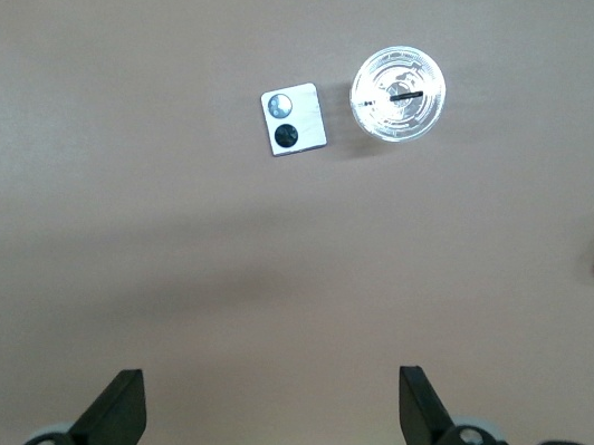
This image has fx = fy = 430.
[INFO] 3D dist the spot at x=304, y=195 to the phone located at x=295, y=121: 10.4cm
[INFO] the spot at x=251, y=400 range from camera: 67.0cm
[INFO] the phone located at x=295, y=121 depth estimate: 58.7cm
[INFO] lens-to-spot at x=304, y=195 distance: 60.8cm
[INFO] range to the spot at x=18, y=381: 67.4cm
